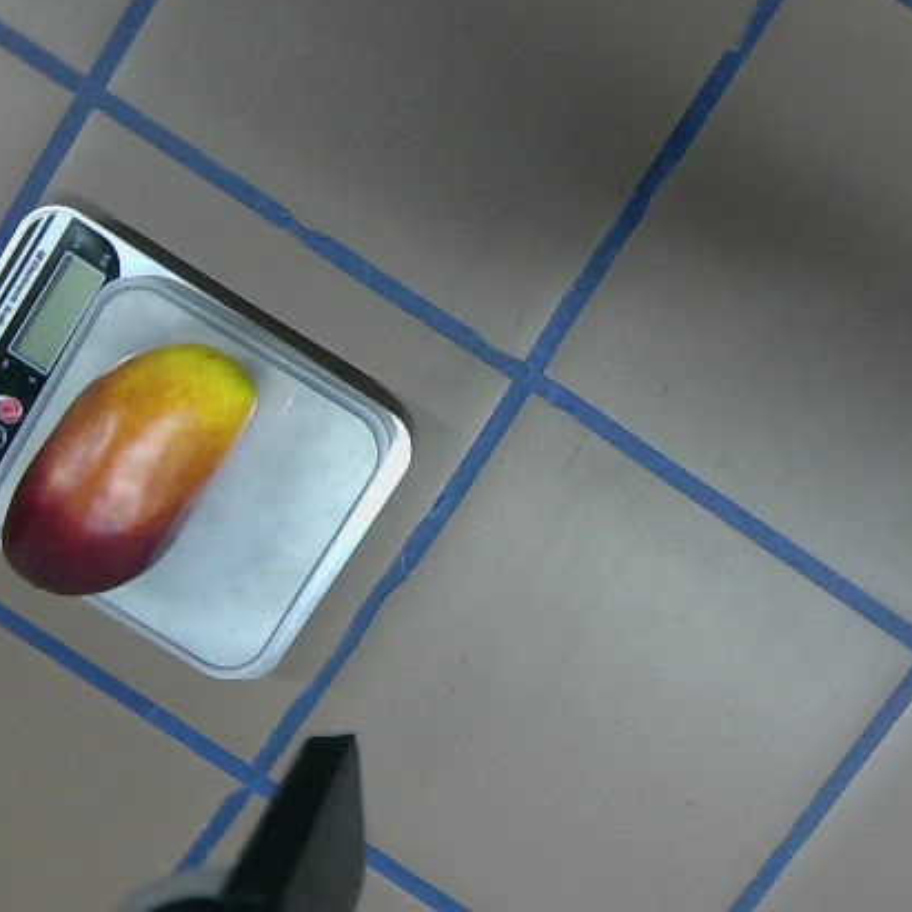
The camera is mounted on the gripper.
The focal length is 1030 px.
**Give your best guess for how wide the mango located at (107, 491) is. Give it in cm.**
Maybe 5.8 cm.

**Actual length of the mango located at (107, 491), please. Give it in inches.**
About 4.5 in.

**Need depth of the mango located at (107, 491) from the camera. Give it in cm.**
It's about 39.6 cm away.

